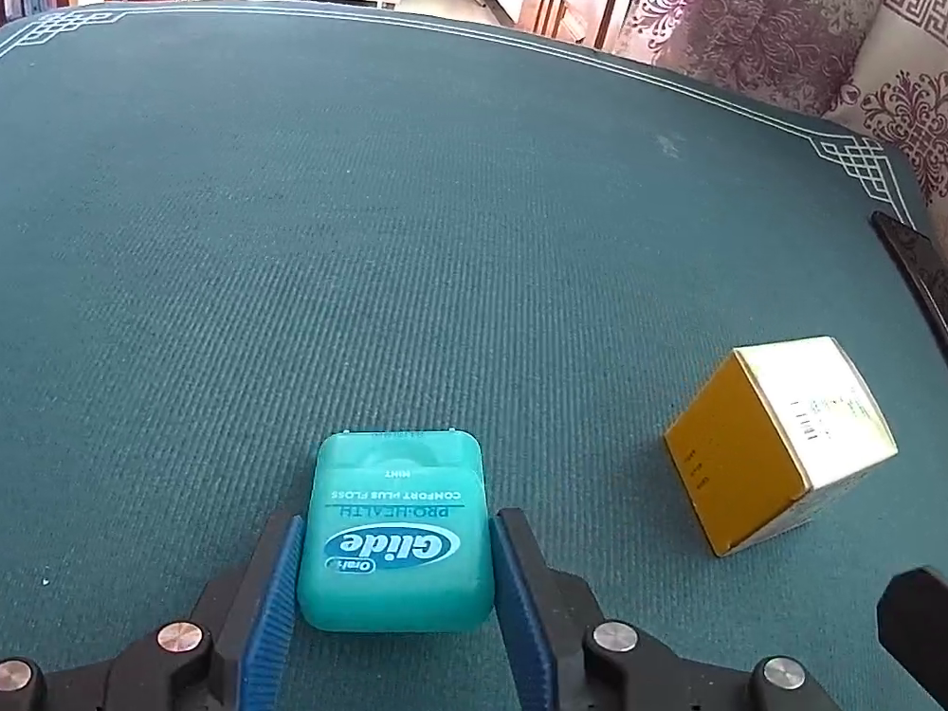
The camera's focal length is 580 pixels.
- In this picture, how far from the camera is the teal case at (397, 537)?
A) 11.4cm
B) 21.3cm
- A) 11.4cm
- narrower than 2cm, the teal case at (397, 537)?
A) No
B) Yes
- A) No
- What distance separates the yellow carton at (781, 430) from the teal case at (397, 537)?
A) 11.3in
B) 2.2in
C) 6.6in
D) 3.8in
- D) 3.8in
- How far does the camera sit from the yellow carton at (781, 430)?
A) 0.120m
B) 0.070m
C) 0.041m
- A) 0.120m
